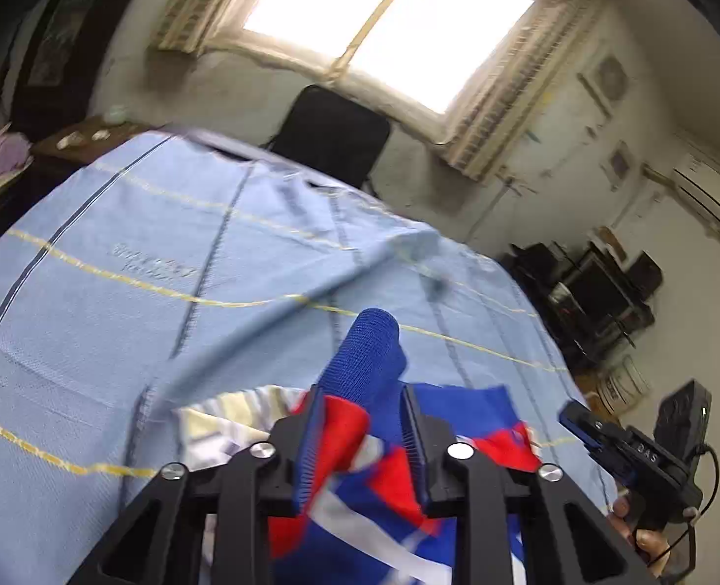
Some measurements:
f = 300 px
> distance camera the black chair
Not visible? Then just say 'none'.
111.8 cm.
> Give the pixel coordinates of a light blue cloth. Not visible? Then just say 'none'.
(116, 277)
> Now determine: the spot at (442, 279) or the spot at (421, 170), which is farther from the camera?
The spot at (421, 170).
